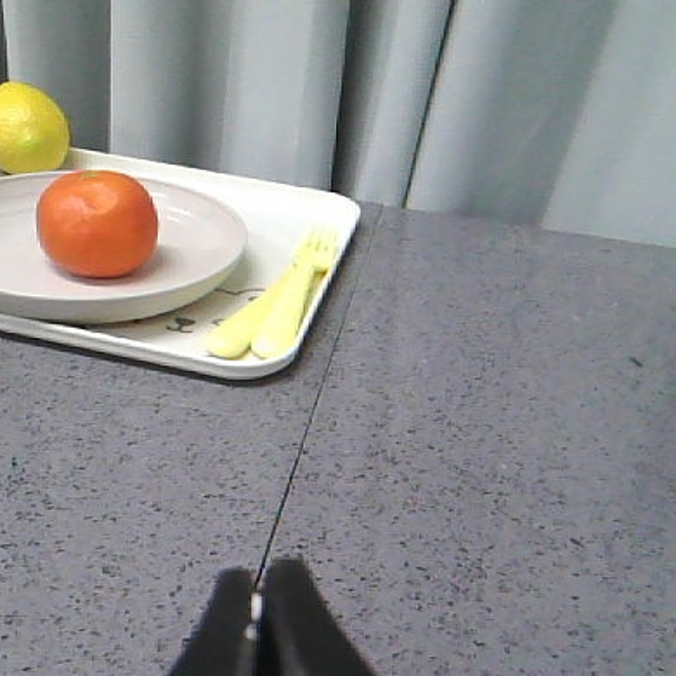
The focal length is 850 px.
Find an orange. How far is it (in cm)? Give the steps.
Pixel: (97, 215)
Opposite edges: (37, 224), (156, 224)
Size in pixels = 156 - 37 = 119 px
Real size ≈ 6.8 cm
Distance = focal length · real size / size in pixels = 850 · 6.8 / 119 = 48.6 cm
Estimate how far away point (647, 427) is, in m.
0.42
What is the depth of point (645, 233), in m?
0.63
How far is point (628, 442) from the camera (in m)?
0.41
